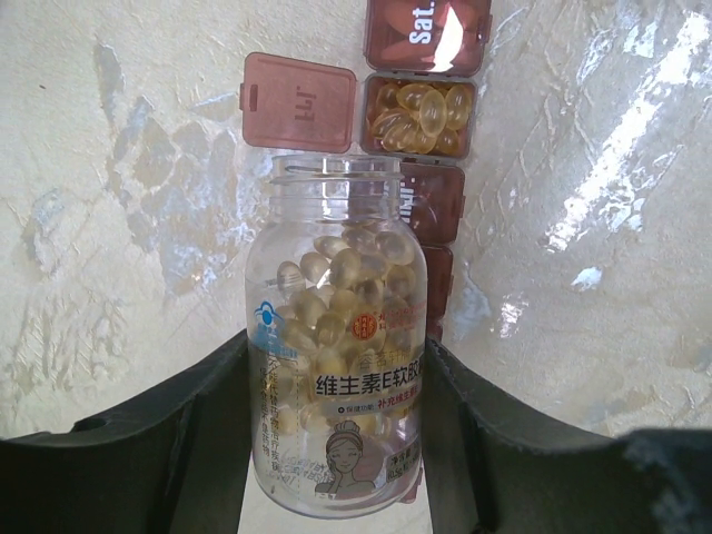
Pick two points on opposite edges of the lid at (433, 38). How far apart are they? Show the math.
True size ≈ 3.9 cm
Endpoints: (366, 38), (487, 38)
Apparent size = 487 - 366 = 121 px
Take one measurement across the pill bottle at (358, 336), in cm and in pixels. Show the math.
True size ≈ 4.7 cm
Endpoints: (248, 336), (424, 336)
Apparent size = 424 - 248 = 176 px
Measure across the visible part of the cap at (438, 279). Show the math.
True size ≈ 2.6 cm
Endpoints: (436, 246), (442, 316)
Apparent size = √((442 - 436)² + (316 - 246)²) = 70 px
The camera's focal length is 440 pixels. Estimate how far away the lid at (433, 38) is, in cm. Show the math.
Depth = focal length × true size / apparent size = 440 × 3.9 / 121 = 14.2 cm
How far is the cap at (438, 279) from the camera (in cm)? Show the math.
Depth = focal length × true size / apparent size = 440 × 2.6 / 70 = 16.3 cm
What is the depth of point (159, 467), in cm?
7.1
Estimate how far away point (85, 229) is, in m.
0.214
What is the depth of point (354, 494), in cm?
10.9
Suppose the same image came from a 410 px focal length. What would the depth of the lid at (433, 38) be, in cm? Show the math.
Depth = focal length × true size / apparent size = 410 × 3.9 / 121 = 13.2 cm
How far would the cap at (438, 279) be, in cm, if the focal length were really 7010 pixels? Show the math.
Depth = focal length × true size / apparent size = 7010 × 2.6 / 70 = 260.4 cm
